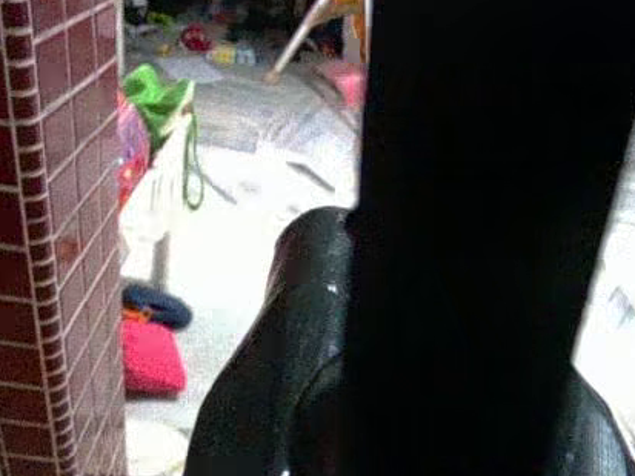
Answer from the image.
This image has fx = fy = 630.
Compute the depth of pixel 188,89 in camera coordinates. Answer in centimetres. Roughly 103.1 centimetres.
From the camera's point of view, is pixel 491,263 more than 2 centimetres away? Yep.
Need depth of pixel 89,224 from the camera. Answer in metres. Roughly 0.574 metres.
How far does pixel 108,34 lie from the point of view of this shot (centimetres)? Roughly 54.2 centimetres.
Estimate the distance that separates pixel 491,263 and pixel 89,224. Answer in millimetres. Roughly 566 millimetres.
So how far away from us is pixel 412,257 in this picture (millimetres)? Roughly 55 millimetres.
